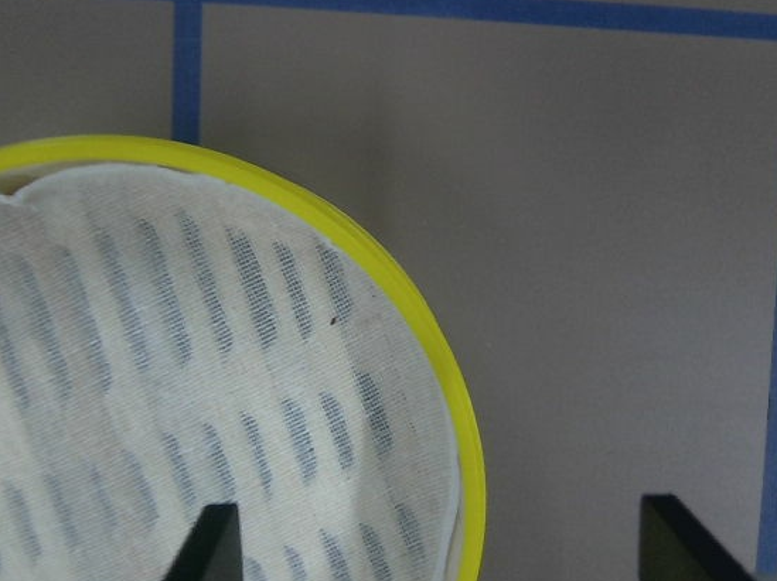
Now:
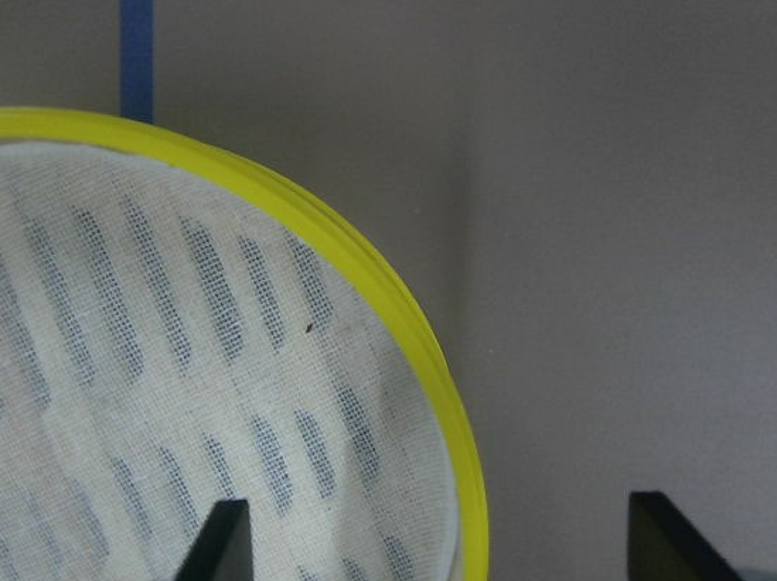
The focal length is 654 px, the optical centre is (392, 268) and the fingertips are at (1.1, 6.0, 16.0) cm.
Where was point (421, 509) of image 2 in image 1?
[428, 479]
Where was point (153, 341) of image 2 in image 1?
[201, 331]
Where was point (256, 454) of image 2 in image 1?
[287, 430]
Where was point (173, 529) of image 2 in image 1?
[214, 495]
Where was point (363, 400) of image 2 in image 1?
[378, 383]
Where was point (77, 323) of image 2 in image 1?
[136, 315]
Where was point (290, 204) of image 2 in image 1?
[321, 211]
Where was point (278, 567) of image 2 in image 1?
[303, 530]
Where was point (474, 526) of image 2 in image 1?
[474, 490]
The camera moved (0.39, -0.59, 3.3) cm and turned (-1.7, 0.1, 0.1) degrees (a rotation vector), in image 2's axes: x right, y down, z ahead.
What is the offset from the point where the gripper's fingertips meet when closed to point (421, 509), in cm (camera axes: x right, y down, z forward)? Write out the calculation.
Same point in image 1: (428, 479)
Lens distortion: small
Without the rotation = (428, 479) rotated by (1.7, -0.1, -0.1) degrees = (427, 458)
Disparity in y = 458 - 509 = -51 px
Pixels from centre = 458 - 268 = 190 px
Depth = (focal length * move down - pixels from centre * move ahead) / disparity = (654 * (-0.59) - 190 * 3.3) / (-51) = (-385.86 - 627) / (-51) = -1012.86 / (-51) = 19.9 cm
Right of the camera = (x - centre x) * depth / focal length = (421 - 392) * 19.9 / 654 = 0.9 cm
Down from the camera = (y - centre y) * depth / focal length = (509 - 268) * 19.9 / 654 = 7.3 cm
Offset = (right, down, depth) - fingertips = (0.9, 7.3, 19.9) - (1.1, 6.0, 16.0) = (-0.2, 1.3, 3.9) cm
If I closed now, would that point be between the fingertips? no
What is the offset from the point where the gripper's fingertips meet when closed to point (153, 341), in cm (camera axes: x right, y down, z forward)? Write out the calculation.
Same point in image 1: (201, 331)
Lens distortion: small
Without the rotation = (201, 331) rotated by (1.7, -0.1, -0.1) degrees = (200, 312)
Disparity in x = 200 - 153 = 47 px
Pixels from centre = 200 - 392 = -192 px
Depth = (focal length * move right - pixels from centre * move ahead) / disparity = (654 * 0.39 - (-192) * 3.3) / 47 = (255.06 - (-633.6)) / 47 = 888.66 / 47 = 18.9 cm
Right of the camera = (x - centre x) * depth / focal length = (153 - 392) * 18.9 / 654 = -6.9 cm
Down from the camera = (y - centre y) * depth / focal length = (341 - 268) * 18.9 / 654 = 2.1 cm
Offset = (right, down, depth) - fingertips = (-6.9, 2.1, 18.9) - (1.1, 6.0, 16.0) = (-8.0, -3.9, 2.9) cm
If I closed now, would that point be between the fingertips? no
